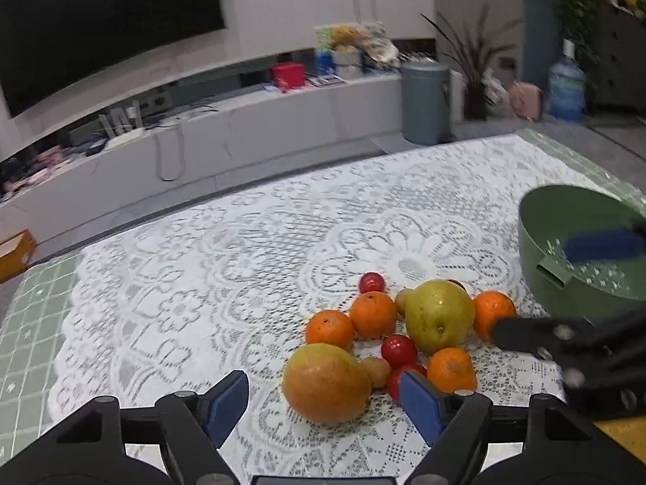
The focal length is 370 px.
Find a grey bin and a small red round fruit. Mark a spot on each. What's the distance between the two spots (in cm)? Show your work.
Grey bin: pixel (426, 81), depth ≈ 144.0 cm
Small red round fruit: pixel (399, 351), depth ≈ 29.9 cm
Gap in the image plane ≈ 108.9 cm
Depth gap = 144.0 - 29.9 = 114.1 cm
Distance = √(gap in the image plane² + depth gap²) = √(108.9² + 114.1²) = 157.7 cm
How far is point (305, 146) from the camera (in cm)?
172.0
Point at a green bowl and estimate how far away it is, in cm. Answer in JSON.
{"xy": [554, 213], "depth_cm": 37.6}
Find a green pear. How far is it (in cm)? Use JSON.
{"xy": [439, 310], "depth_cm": 28.1}
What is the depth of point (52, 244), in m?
1.51
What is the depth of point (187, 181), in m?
1.64
